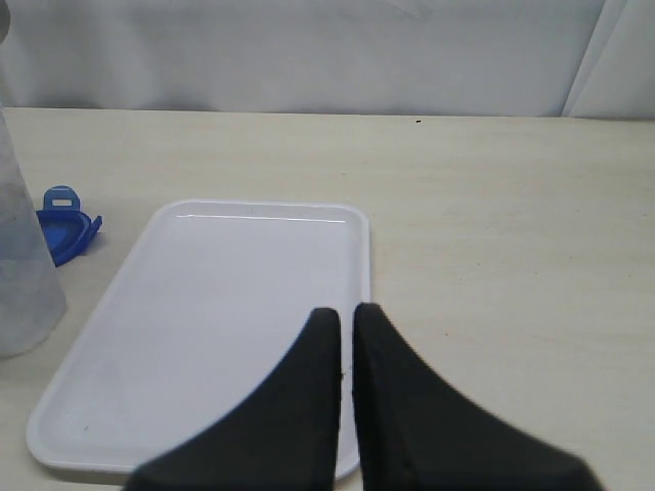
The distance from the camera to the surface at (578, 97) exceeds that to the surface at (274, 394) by 56.8cm.
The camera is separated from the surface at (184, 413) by 31.2cm.
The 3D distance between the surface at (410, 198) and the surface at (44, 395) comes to 35.3cm.
